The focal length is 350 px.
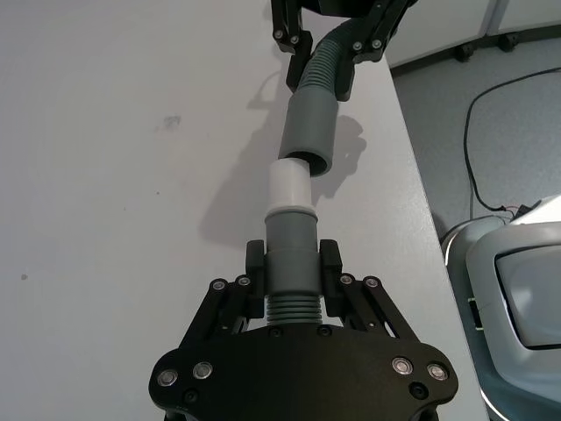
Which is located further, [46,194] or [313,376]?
[46,194]

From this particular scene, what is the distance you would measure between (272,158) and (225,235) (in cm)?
6.8

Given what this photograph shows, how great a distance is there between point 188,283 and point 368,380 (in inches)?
6.22

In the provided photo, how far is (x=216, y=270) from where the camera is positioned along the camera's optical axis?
0.769ft

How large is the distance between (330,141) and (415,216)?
0.09m

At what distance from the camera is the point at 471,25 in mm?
956

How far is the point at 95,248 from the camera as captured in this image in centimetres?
25.4

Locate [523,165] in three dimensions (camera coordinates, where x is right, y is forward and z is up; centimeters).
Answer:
(65.5, 91.6, 12.5)

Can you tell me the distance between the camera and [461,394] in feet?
0.59

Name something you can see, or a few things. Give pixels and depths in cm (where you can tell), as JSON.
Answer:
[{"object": "black cable", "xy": [465, 133]}, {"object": "socket cuff", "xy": [310, 132], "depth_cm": 17.9}]

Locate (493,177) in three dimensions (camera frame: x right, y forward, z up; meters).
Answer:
(0.573, 0.919, 0.092)

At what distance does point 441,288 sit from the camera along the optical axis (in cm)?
20.5

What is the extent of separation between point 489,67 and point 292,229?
117.3 cm

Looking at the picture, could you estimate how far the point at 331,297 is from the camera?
0.496ft

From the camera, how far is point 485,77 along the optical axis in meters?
1.03

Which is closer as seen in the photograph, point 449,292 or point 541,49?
point 449,292

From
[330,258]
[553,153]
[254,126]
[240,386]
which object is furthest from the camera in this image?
[553,153]

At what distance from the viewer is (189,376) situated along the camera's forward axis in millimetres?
104
